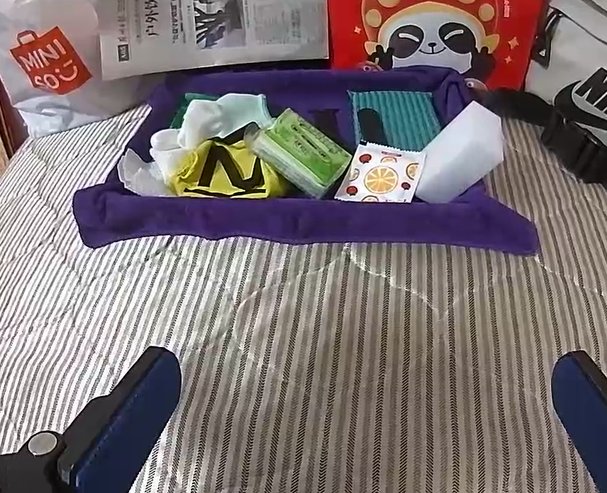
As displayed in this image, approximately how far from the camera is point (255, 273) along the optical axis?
1.127 ft

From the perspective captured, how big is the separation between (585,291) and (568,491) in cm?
16.2

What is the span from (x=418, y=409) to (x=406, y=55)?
363mm

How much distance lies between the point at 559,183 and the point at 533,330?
17.4cm

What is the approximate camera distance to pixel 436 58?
1.409 ft

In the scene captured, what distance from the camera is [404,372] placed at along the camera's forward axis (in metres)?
0.278

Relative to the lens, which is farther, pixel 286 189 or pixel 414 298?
pixel 286 189

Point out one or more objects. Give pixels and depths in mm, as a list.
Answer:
- striped quilted bed (359, 382): 277 mm

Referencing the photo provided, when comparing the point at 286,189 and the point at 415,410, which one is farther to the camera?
the point at 286,189

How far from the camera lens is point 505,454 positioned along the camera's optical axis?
22.9cm

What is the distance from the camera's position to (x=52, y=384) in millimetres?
295

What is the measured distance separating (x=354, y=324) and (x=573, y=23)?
37.1 centimetres

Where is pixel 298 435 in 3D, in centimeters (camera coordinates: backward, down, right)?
(-25.8, 12.0, -0.6)

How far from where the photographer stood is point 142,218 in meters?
0.369

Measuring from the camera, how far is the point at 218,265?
0.353m

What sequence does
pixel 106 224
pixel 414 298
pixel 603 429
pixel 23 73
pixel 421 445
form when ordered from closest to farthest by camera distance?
1. pixel 603 429
2. pixel 421 445
3. pixel 414 298
4. pixel 106 224
5. pixel 23 73

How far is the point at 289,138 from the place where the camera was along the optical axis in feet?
1.161

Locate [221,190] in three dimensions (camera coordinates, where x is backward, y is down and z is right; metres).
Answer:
(-0.380, -0.049, -0.073)
